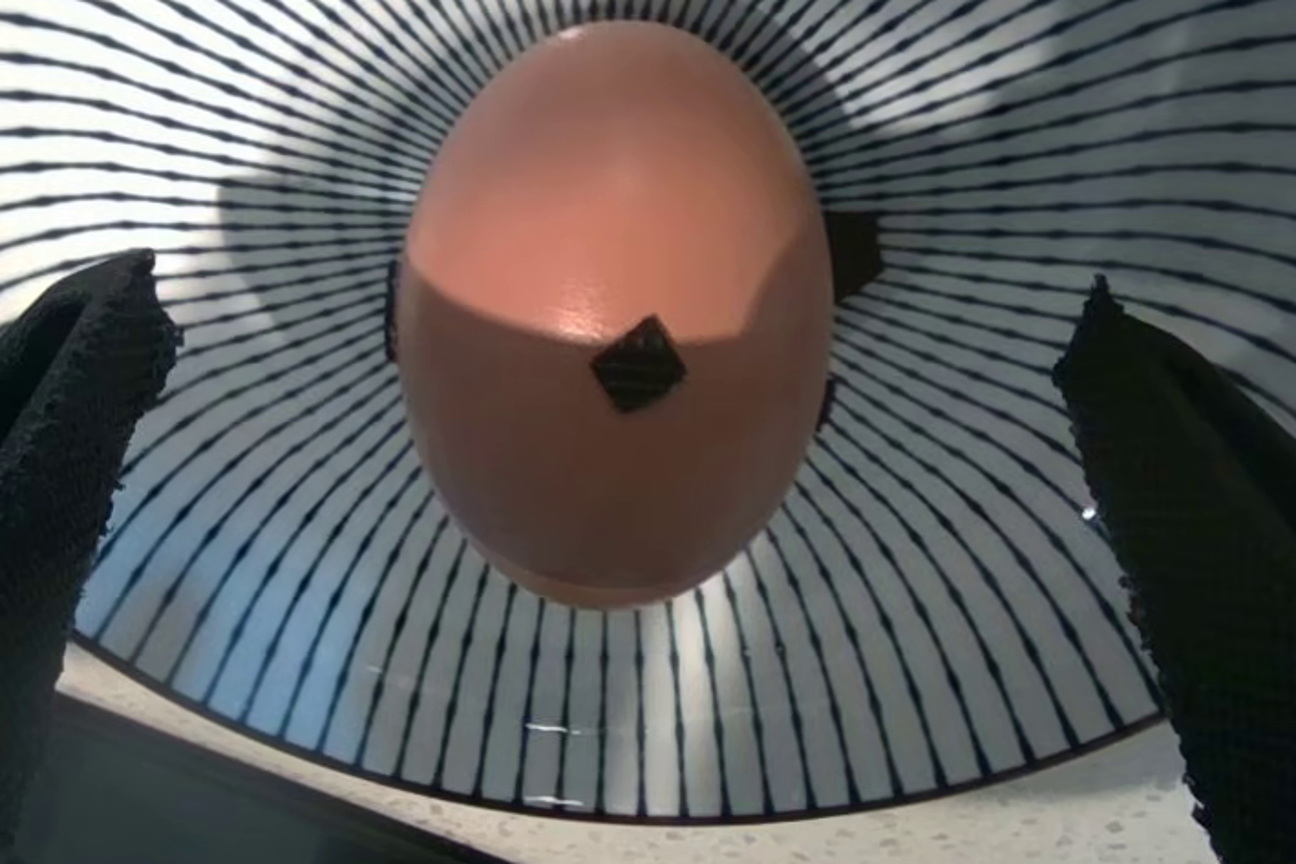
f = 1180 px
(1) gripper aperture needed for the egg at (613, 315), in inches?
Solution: 1.7 inches
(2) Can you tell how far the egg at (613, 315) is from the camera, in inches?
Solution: 4.1 inches
